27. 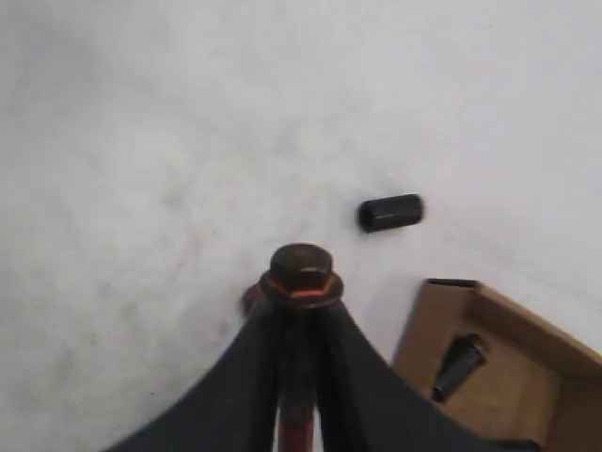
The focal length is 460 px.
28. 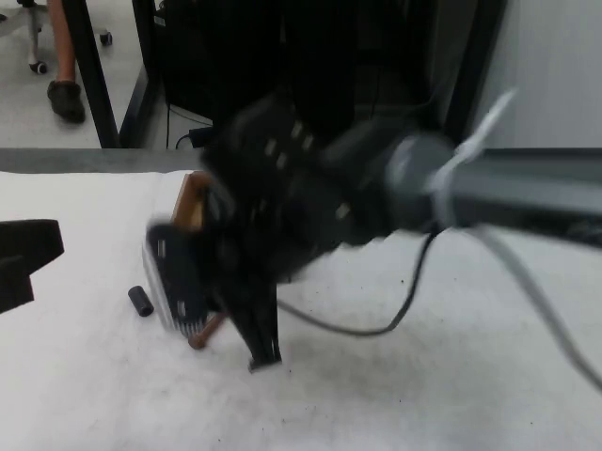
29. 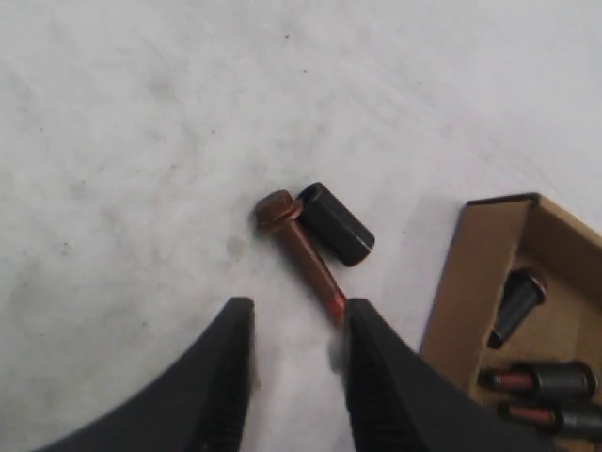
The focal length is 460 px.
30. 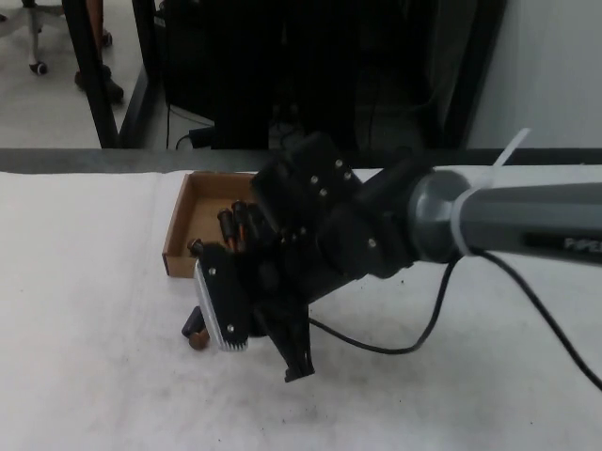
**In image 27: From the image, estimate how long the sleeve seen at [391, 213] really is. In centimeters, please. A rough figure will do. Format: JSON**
{"estimate_cm": 4}

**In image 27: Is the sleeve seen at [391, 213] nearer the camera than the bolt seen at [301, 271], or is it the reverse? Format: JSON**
{"estimate": "bolt"}

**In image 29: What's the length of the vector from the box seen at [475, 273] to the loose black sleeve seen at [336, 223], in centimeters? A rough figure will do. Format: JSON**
{"estimate_cm": 7}

